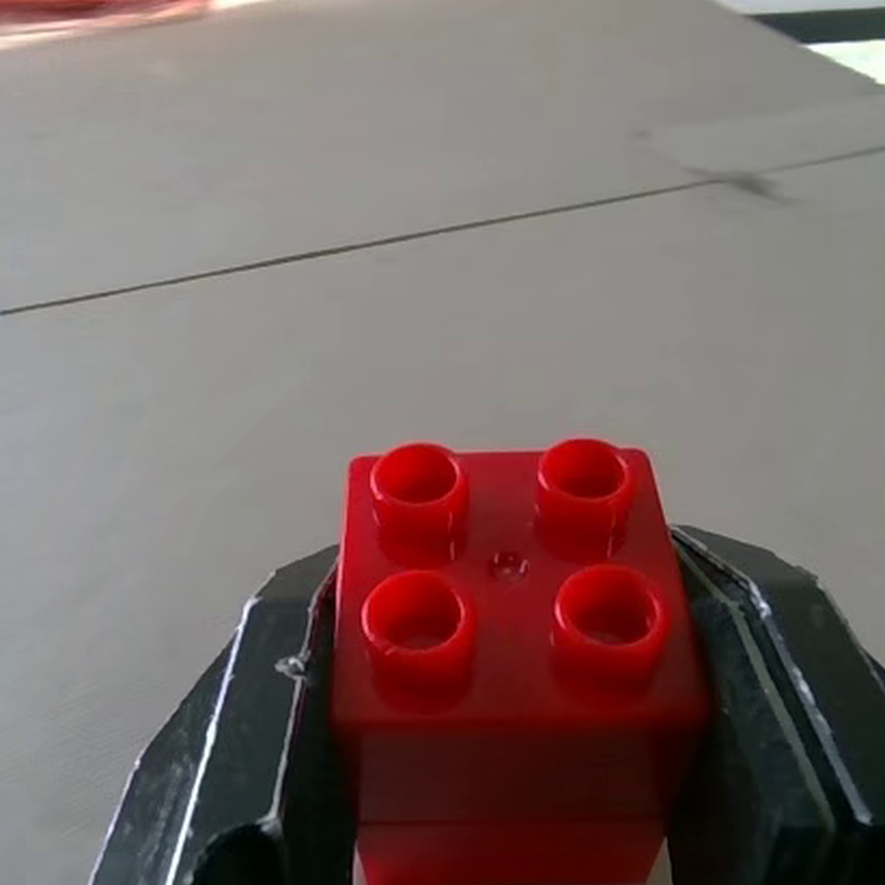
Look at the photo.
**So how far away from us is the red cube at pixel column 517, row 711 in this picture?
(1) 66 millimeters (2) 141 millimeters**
1

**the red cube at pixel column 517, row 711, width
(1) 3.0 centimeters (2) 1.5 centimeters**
1

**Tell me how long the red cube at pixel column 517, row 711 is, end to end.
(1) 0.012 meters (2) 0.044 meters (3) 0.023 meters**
2

